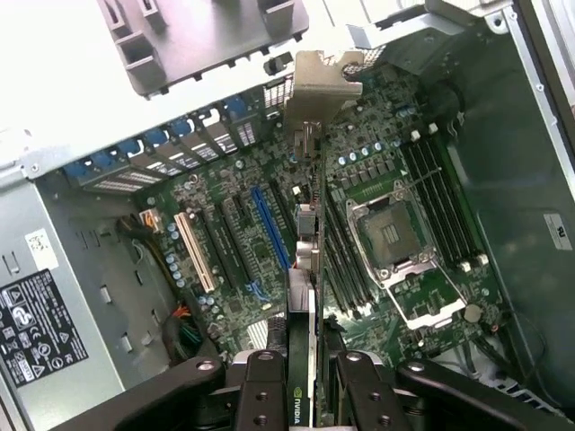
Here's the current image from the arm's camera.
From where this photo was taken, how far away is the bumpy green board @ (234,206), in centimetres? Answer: It's 37.2cm away.
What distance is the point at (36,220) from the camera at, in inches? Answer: Looks like 8.8in.
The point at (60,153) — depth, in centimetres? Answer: It's 21.9cm away.
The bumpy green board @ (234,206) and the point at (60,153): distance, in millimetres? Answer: Just about 178mm.
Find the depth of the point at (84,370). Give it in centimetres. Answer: The depth is 22.7cm.
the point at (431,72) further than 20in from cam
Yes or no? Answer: no
